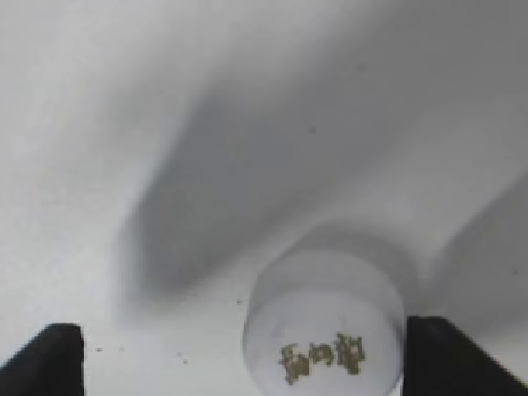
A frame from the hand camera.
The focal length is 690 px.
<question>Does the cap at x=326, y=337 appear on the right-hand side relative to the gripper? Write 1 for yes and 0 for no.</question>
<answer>1</answer>
